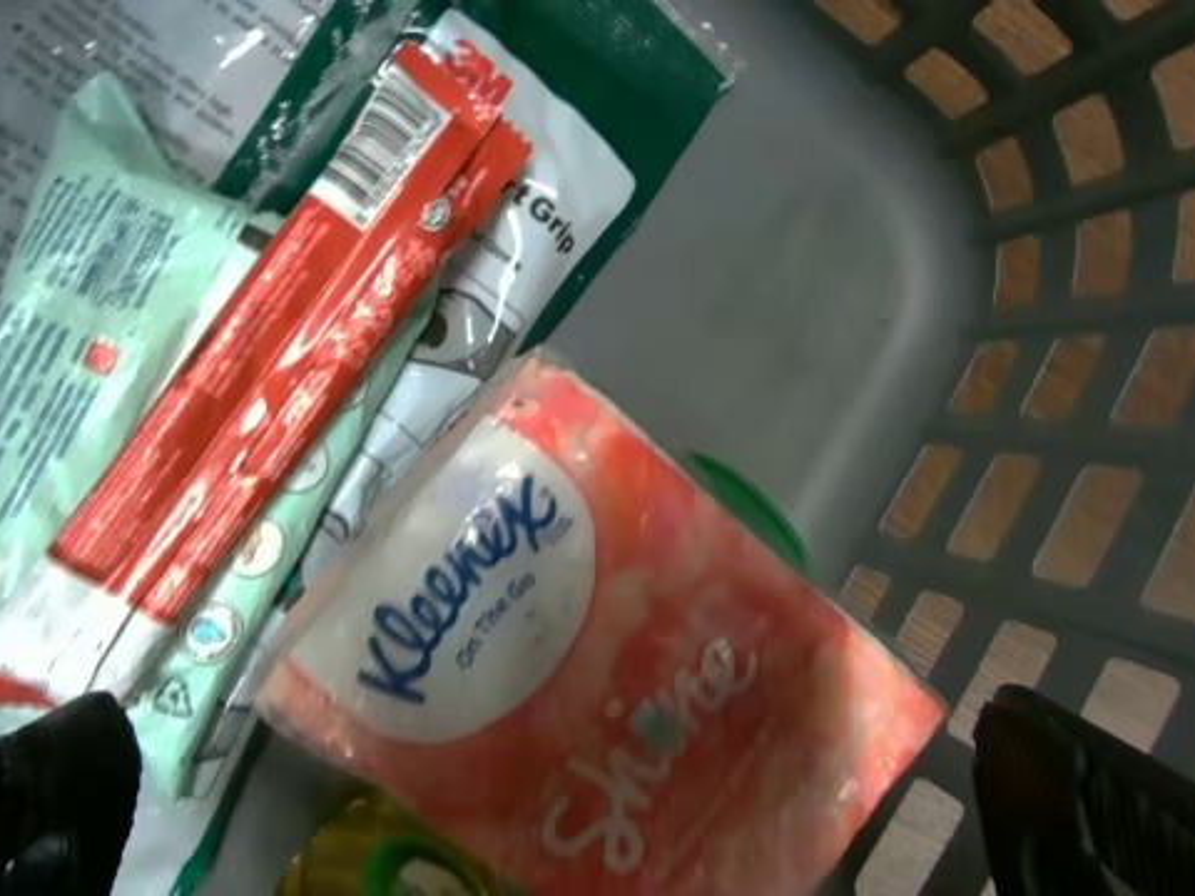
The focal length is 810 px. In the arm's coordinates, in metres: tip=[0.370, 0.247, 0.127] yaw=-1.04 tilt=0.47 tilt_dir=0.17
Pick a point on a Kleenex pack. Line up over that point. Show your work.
Kleenex pack: at (606, 660)
Spot straight below the gripper: (547, 735)
Error right in the image ≈ 0.006 m
Error up in the image ≈ 0.009 m
Image right, in the arm's axes = (cos(yaw), sin(yaw)) = (cos(-1.04), sin(-1.04)) = (0.506, -0.862)
Image up, in the arm's axes = (-sin(yaw), cos(yaw)) = (0.862, 0.506)
Move = error right × image right + error up × image up = 0.006 × (0.506, -0.862) + 0.009 × (0.862, 0.506) = (0.011, -0.001) m
Target = tip + move = (0.370, 0.247) + (0.011, -0.001) = (0.381, 0.246) m
Distance to move = √(0.011² + (-0.001)²) = 0.011 m
Already lined up (within 0.02 m)? 0.011 < 0.02, so yes
